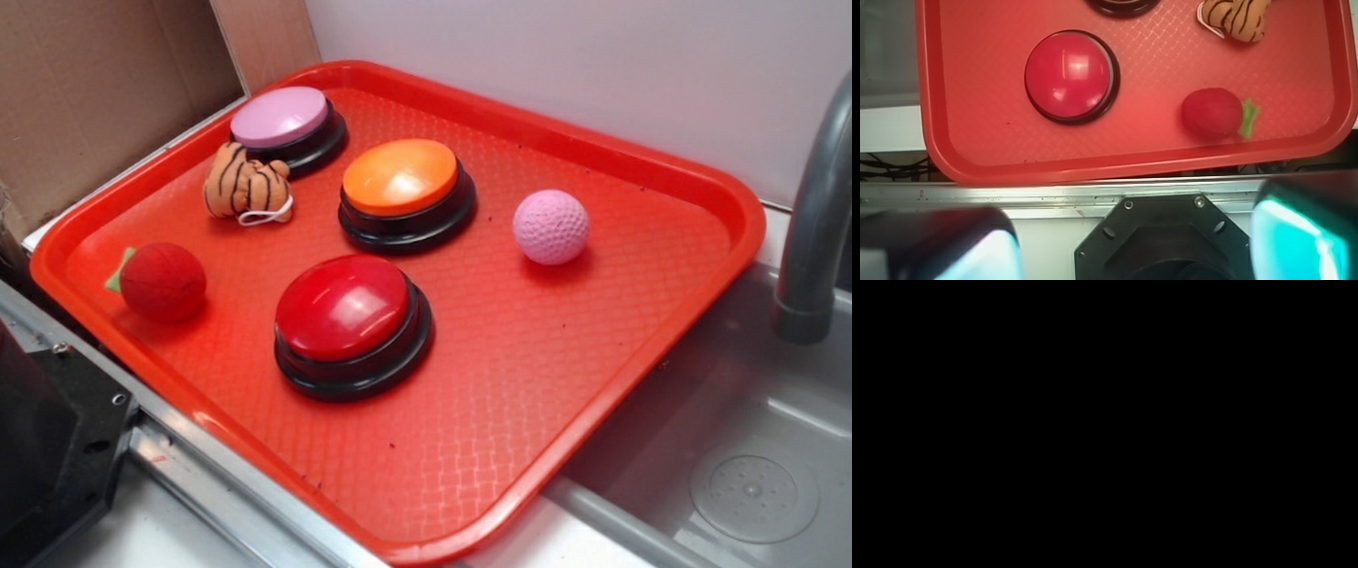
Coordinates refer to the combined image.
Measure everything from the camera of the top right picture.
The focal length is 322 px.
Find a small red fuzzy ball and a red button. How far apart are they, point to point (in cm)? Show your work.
Small red fuzzy ball: pixel (1212, 113), depth ≈ 26.3 cm
Red button: pixel (1069, 76), depth ≈ 27.1 cm
Gap in the image plane ≈ 12.3 cm
Depth gap = 27.1 − 26.3 = 0.8 cm
Distance = √(gap in the image plane² + depth gap²) = √(12.3² + 0.8²) = 12.3 cm
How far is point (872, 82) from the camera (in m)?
0.307
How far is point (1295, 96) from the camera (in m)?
0.306
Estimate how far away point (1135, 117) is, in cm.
30.4
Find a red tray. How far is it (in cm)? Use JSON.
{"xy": [971, 119], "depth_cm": 30.1}
